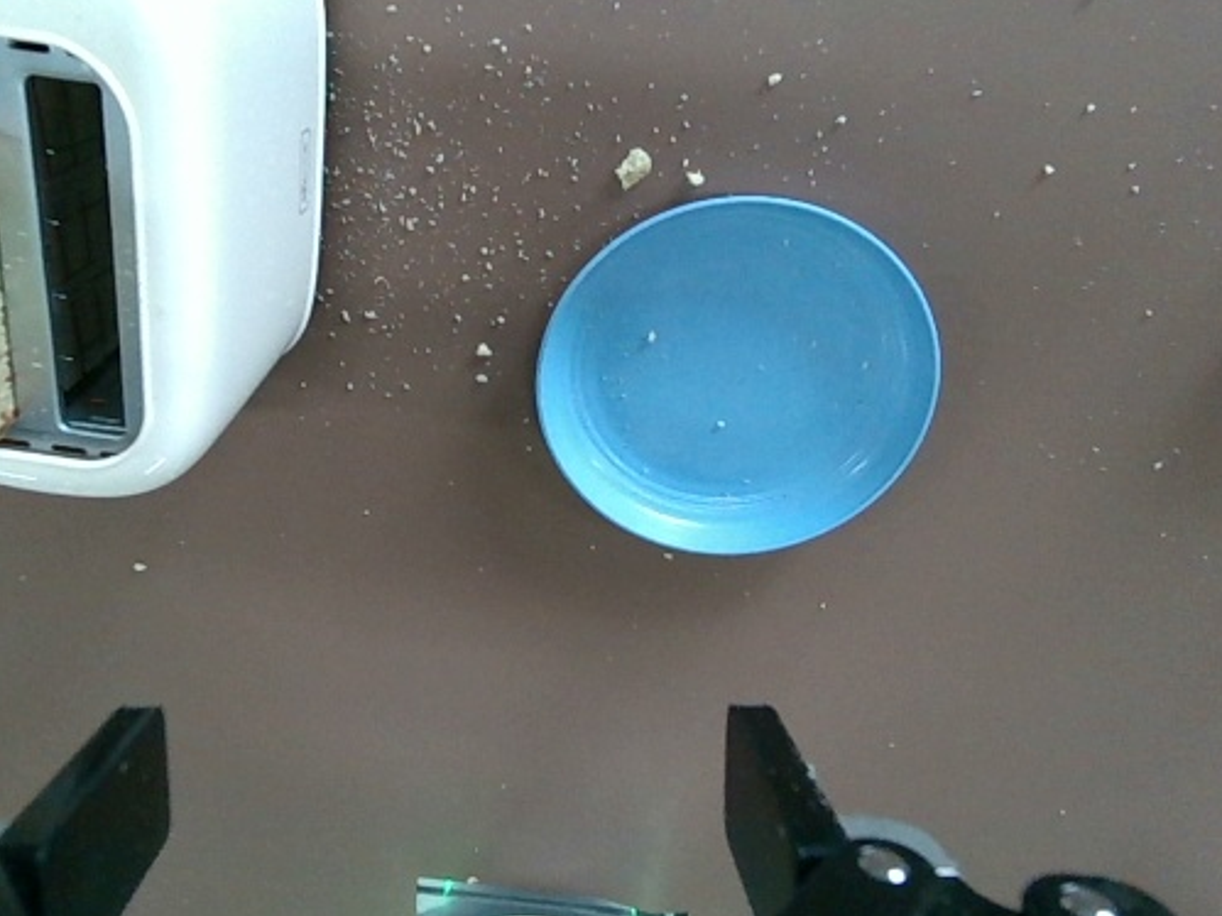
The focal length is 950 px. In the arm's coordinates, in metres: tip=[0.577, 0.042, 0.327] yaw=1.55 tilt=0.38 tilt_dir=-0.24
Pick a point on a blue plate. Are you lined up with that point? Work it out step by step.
Blue plate: pixel (738, 375)
Going straight down, the gripper lands at: (545, 193)
Gap right in the image ≈ 0.100 m
Gap up in the image ≈ -0.093 m
Image right, in the arm's axes = (cos(yaw), sin(yaw)) = (cos(1.55), sin(1.55)) = (0.021, 1.000)
Image up, in the arm's axes = (-sin(yaw), cos(yaw)) = (-1.000, 0.021)
Move = gap right · image right + gap up · image up = 0.100 · (0.021, 1.000) + (-0.093) · (-1.000, 0.021) = (0.095, 0.098) m
Target = tip + move = (0.577, 0.042) + (0.095, 0.098) = (0.672, 0.140) m
Length of the move = √(0.095² + 0.098²) = 0.136 m
Lined up (within 0.02 m)? 0.136 ≥ 0.02, so no
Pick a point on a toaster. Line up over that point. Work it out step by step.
Toaster: pixel (123, 1)
Going straight down, the gripper lands at: (545, 193)
Gap right in the image ≈ -0.118 m
Gap up in the image ≈ 0.103 m
Image right, in the arm's axes = (cos(yaw), sin(yaw)) = (cos(1.55), sin(1.55)) = (0.021, 1.000)
Image up, in the arm's axes = (-sin(yaw), cos(yaw)) = (-1.000, 0.021)
Move = gap right · image right + gap up · image up = -0.118 · (0.021, 1.000) + 0.103 · (-1.000, 0.021) = (-0.105, -0.116) m
Target = tip + move = (0.577, 0.042) + (-0.105, -0.116) = (0.472, -0.074) m
Length of the move = √((-0.105)² + (-0.116)²) = 0.156 m
Lined up before the move (within 0.02 m)? 0.156 ≥ 0.02, so no
